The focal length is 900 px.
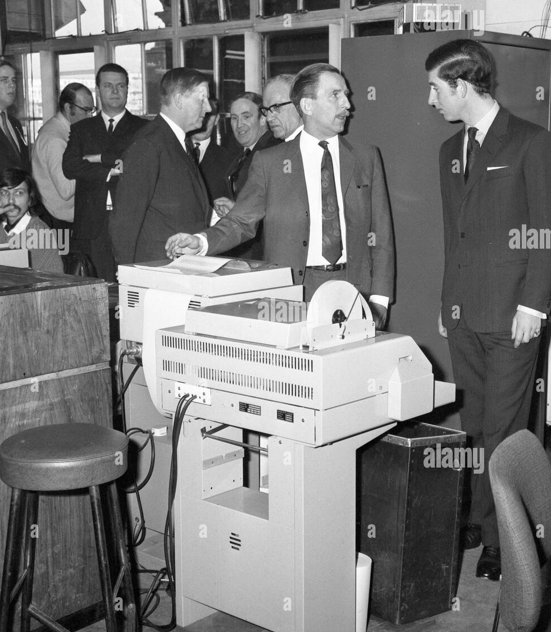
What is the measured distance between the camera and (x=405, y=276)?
392cm

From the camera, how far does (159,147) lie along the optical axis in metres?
3.55

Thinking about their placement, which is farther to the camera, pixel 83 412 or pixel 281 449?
pixel 83 412

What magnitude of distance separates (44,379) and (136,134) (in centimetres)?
149

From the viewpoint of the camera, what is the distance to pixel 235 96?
19.9 feet

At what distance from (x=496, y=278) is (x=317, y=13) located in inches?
114

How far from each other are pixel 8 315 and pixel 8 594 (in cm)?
75

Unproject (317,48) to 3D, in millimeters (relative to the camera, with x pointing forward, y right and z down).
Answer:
(5509, 257, -1628)

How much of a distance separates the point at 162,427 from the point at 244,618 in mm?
885

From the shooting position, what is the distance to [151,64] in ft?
21.5

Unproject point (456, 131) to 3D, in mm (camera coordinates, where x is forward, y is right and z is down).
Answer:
(3657, 737, -751)

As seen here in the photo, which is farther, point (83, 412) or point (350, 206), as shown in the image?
point (350, 206)

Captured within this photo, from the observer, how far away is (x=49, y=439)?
226 centimetres

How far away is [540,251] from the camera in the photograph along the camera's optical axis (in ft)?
9.55

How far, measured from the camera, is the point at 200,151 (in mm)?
5110

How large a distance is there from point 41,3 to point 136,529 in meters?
5.42

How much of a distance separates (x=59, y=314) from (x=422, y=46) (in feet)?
6.41

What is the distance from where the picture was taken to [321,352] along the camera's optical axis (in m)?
2.14

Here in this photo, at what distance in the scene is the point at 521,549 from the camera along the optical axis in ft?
5.81

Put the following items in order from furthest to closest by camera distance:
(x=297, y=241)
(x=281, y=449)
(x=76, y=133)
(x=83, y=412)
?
(x=76, y=133), (x=297, y=241), (x=83, y=412), (x=281, y=449)

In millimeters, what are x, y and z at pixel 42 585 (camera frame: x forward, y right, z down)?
(2625, -682, 792)

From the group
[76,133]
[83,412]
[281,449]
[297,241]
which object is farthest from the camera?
[76,133]

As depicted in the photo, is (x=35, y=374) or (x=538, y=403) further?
(x=538, y=403)
